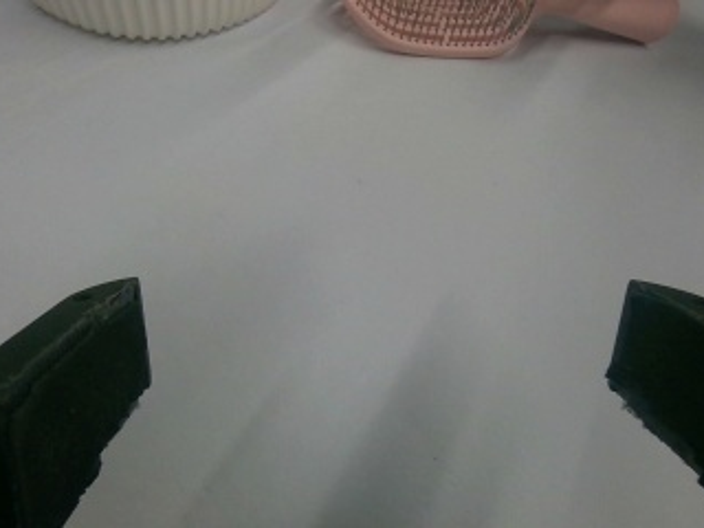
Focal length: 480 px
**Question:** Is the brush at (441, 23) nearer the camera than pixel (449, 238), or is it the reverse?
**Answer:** pixel (449, 238)

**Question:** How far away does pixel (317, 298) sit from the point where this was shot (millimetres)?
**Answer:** 164 millimetres

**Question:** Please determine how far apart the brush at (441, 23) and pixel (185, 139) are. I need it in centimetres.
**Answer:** 17.1 centimetres

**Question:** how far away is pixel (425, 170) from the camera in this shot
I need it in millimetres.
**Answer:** 215 millimetres

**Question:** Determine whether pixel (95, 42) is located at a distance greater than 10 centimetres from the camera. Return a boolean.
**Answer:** true

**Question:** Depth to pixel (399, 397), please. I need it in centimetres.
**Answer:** 14.8 centimetres

